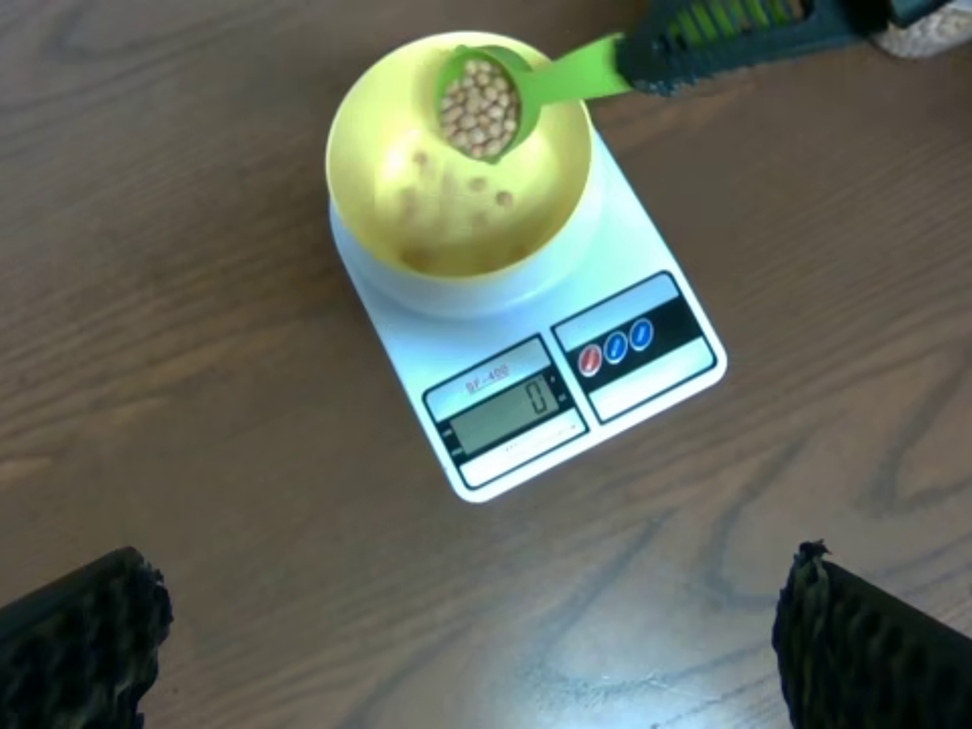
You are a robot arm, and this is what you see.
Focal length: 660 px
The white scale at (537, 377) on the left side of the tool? no
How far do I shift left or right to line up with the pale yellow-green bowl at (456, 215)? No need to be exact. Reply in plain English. Best guess: 10mm to the left.
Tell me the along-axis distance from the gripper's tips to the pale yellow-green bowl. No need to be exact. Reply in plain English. 247mm.
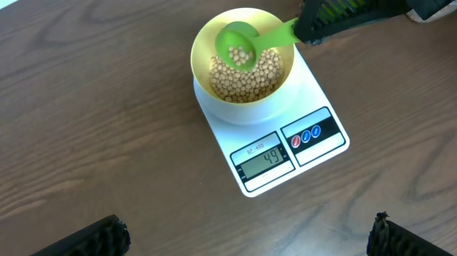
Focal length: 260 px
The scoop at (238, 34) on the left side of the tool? yes
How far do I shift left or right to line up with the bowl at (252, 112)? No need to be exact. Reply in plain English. Best guess: 3mm to the right.
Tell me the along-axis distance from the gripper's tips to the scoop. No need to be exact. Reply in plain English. 183mm.
